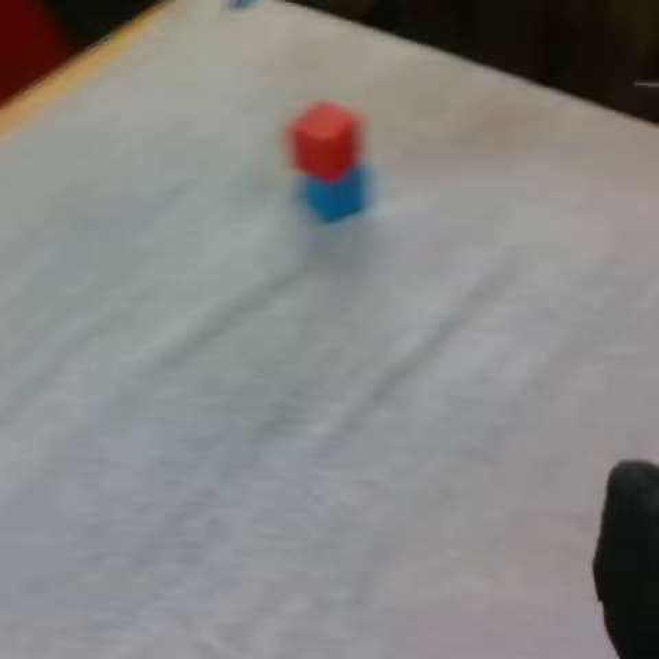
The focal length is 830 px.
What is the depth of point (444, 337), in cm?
53.5
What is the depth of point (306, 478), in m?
0.480
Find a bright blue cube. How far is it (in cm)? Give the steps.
Position in the image: (337, 199)
Edge pixels: (308, 201), (368, 188)
Apparent size = √((368 − 308)² + (201 − 188)²) = 61 px
Real size ≈ 4.4 cm
Depth = focal length × real size / apparent size = 830 × 4.4 / 61 = 59.9 cm
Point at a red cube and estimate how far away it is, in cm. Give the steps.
Position in the image: (324, 136)
Edge pixels: (325, 102), (325, 180)
Apparent size = 180 − 102 = 78 px
Real size ≈ 5.3 cm
Depth = focal length × real size / apparent size = 830 × 5.3 / 78 = 56.4 cm
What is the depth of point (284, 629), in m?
0.424
